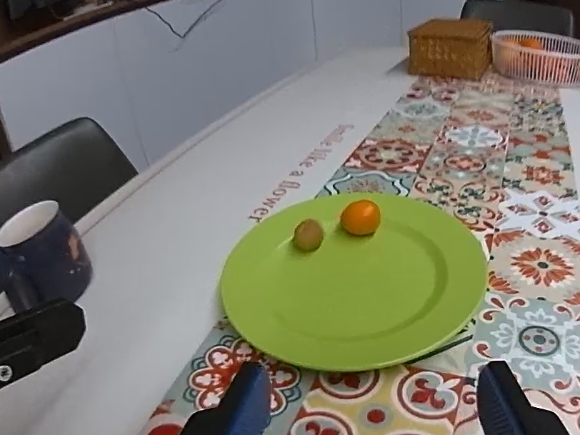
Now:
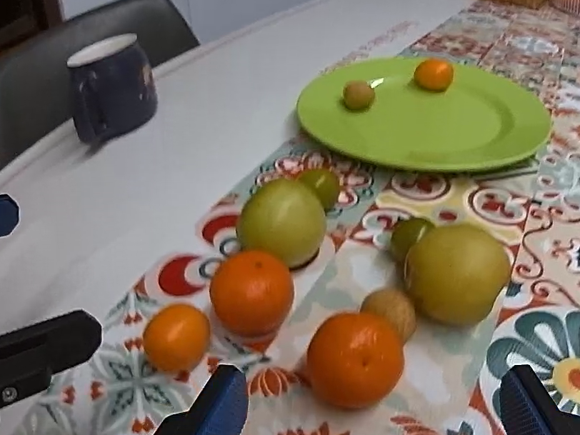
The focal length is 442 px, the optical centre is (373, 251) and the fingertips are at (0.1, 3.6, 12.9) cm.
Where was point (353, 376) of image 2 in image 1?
out of view
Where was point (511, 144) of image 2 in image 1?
[442, 317]
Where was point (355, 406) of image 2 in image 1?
out of view
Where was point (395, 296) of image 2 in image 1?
out of view
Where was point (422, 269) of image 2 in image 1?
out of view
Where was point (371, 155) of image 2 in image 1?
[294, 357]
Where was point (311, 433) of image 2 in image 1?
out of view
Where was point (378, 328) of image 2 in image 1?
out of view
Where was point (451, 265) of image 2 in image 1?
out of view
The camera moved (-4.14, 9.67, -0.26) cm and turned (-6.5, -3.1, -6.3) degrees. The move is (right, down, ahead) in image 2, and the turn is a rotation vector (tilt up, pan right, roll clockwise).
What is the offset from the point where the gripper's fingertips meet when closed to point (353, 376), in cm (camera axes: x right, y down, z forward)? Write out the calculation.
Same point in image 1: out of view, so can't triangulate
Estimated depth: about 16.6 cm
Right of the camera: about -0.8 cm
Down from the camera: about 4.9 cm
Offset = (right, down, depth) - fingertips = (-0.8, 4.9, 16.6) - (0.1, 3.6, 12.9) = (-0.9, 1.3, 3.7) cm
Between the fingers? no
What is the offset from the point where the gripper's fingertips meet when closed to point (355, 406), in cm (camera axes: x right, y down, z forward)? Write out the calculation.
Same point in image 1: out of view, so can't triangulate
Estimated depth: about 17.2 cm
Right of the camera: about -0.7 cm
Down from the camera: about 6.3 cm
Offset = (right, down, depth) - fingertips = (-0.7, 6.3, 17.2) - (0.1, 3.6, 12.9) = (-0.8, 2.7, 4.3) cm
Between the fingers? no
